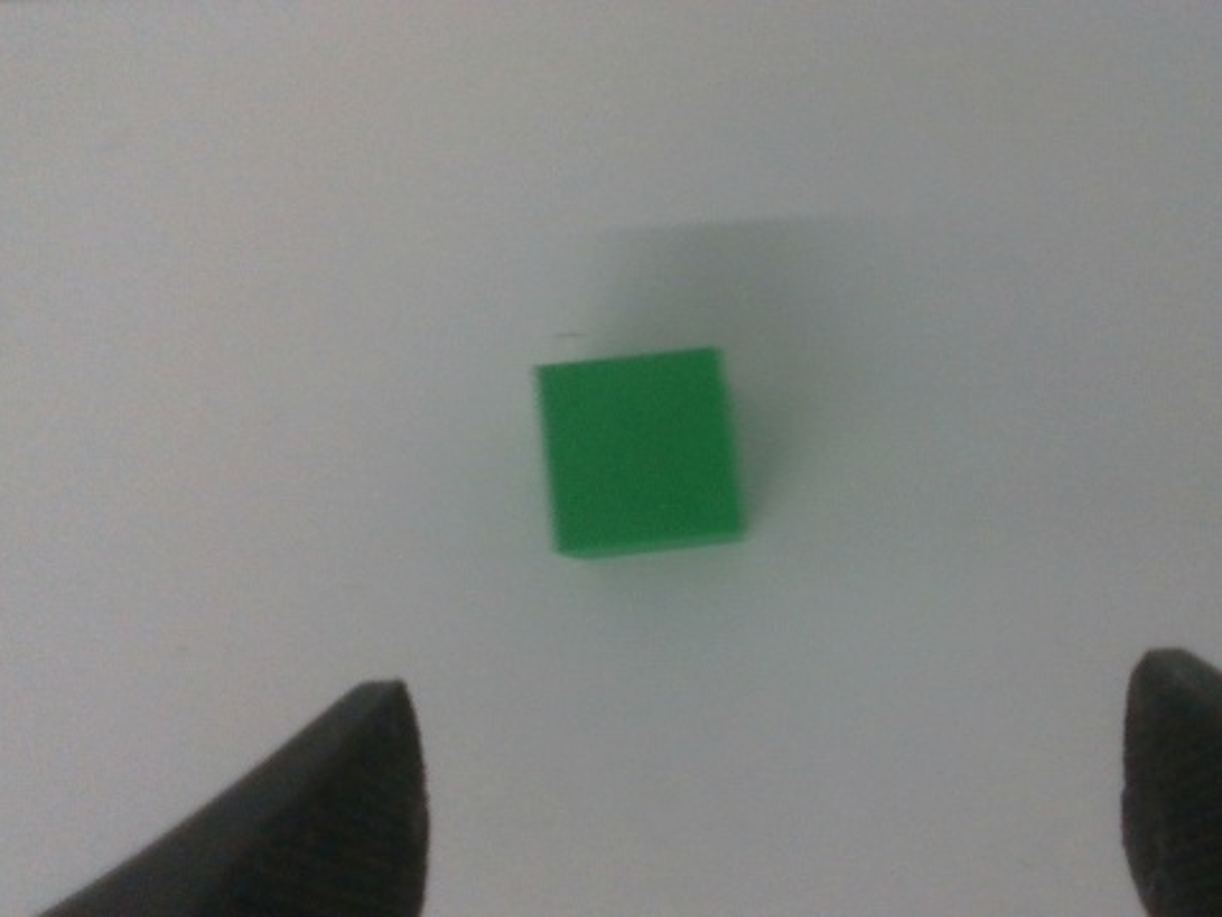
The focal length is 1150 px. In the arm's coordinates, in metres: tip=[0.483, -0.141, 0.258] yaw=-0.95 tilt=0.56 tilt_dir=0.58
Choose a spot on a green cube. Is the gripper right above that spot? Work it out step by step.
Green cube: pixel (642, 452)
Spot straight below the gripper: (764, 697)
Gap right in the picture ≈ -0.028 m
Gap up in the picture ≈ 0.063 m
Picture right, in the arm's axes = (cos(yaw), sin(yaw)) = (cos(-0.95), sin(-0.95)) = (0.582, -0.813)
Picture up, in the arm's axes = (-sin(yaw), cos(yaw)) = (0.813, 0.582)
Move = gap right * picture right + gap up * picture up = -0.028 * (0.582, -0.813) + 0.063 * (0.813, 0.582) = (0.035, 0.059) m
New position = tip + move = (0.483, -0.141) + (0.035, 0.059) = (0.518, -0.082) m
Length of the move = sqrt(0.035^2 + 0.059^2) = 0.069 m
Lined up (within 0.02 m)? 0.069 >= 0.02, so no
